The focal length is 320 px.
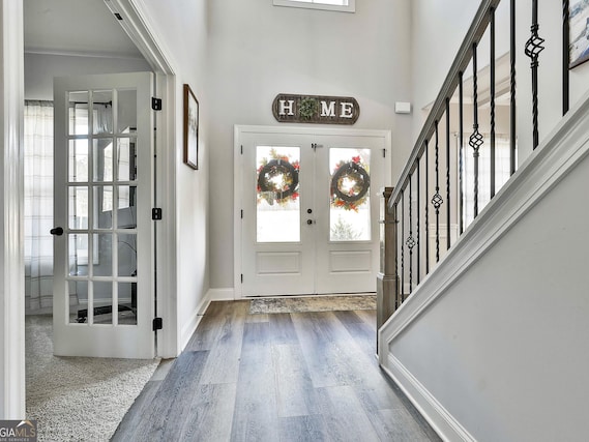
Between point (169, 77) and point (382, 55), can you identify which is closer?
point (169, 77)

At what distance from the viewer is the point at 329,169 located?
3.89m

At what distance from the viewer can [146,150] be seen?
7.20ft

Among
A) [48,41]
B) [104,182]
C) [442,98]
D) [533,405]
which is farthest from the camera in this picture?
[48,41]

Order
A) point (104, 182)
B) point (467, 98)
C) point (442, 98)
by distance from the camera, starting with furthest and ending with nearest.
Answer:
point (467, 98), point (104, 182), point (442, 98)

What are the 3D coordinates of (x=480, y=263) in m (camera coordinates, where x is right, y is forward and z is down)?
(0.70, 1.18, 0.16)

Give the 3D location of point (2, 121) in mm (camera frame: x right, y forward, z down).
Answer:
(-726, 818, -247)

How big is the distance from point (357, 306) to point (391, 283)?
1.48 meters

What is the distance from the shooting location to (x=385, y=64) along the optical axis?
401 cm

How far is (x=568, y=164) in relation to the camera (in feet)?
2.67

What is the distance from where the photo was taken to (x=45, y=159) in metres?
3.26

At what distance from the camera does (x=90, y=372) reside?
203 cm

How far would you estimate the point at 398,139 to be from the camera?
4.03 m

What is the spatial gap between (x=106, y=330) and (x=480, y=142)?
2.49m

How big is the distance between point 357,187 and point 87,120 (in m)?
2.78

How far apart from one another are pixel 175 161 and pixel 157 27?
2.63 feet

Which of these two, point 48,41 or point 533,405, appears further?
point 48,41

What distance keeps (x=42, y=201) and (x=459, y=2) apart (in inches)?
179

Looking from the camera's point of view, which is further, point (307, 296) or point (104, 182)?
point (307, 296)

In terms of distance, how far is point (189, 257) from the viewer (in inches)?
108

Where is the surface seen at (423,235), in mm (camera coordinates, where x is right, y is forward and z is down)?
(1613, 3961, 180)

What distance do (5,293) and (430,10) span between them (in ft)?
14.6

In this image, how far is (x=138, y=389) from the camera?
1824 mm
